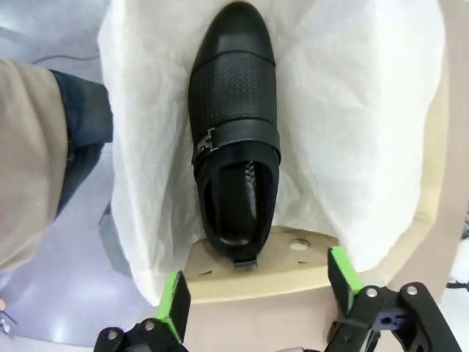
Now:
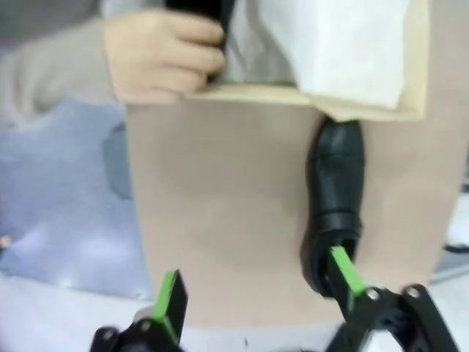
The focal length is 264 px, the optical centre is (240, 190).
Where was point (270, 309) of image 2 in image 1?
out of view
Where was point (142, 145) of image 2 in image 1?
hidden
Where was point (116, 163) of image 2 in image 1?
[113, 242]
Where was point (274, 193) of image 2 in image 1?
[299, 308]
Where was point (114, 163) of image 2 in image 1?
[110, 242]
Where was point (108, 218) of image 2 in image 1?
[103, 280]
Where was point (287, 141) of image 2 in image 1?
hidden
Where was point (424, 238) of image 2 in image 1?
hidden
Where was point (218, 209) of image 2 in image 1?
[250, 328]
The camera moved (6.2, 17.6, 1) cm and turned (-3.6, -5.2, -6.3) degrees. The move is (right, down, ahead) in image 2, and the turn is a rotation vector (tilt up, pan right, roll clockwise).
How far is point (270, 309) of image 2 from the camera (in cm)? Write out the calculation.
Match in image 1: out of view, so can't triangulate
Depth: about 48.2 cm
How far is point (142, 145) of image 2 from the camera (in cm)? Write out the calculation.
Match in image 1: hidden, so can't triangulate
Depth: about 36.1 cm
